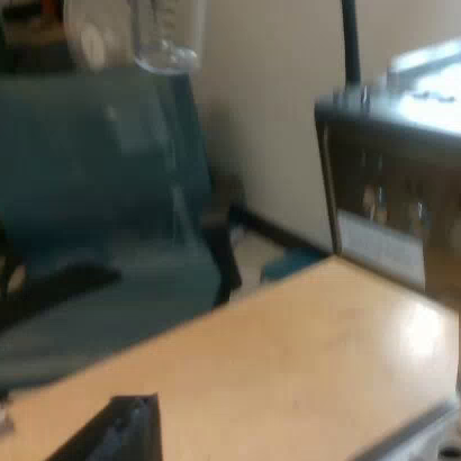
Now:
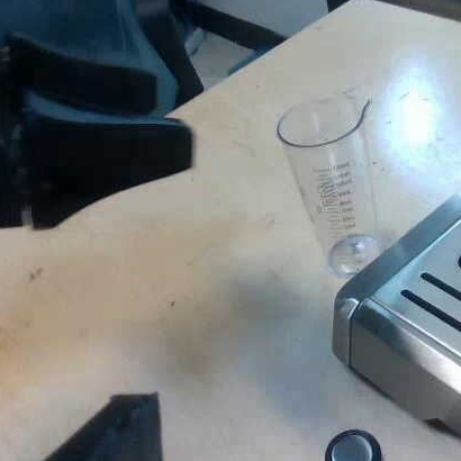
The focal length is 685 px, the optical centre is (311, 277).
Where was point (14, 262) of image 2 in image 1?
[80, 412]
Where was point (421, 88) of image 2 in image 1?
[425, 314]
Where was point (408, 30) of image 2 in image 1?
hidden
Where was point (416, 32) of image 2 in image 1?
hidden
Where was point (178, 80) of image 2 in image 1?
[222, 275]
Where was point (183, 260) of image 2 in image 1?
[220, 428]
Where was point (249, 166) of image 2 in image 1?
[281, 358]
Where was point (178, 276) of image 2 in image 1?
[214, 440]
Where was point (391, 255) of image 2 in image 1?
[388, 444]
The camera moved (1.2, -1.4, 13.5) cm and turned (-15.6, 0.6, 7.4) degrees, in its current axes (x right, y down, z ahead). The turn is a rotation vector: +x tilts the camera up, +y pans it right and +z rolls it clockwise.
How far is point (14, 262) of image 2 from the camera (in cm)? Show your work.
Same point in image 1: (80, 412)
Lens distortion: small
Without the rotation = (80, 412) rotated by (15.6, -0.6, -7.4) degrees = (84, 253)
Disparity in x = 84 − 14 = 70 px
Pixels from centre = 84 − 311 = -227 px
Depth = (focal length × move right − pixels from centre × move ahead) ÷ disparity = (685 × 1.2 − (-227) × 13.5) ÷ 70 = (822 − (-3064.5)) ÷ 70 = 3886.5 ÷ 70 = 55.5 cm
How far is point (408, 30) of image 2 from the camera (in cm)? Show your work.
Same point in image 1: hidden, so can't triangulate
Estimated depth ≈ 67.6 cm
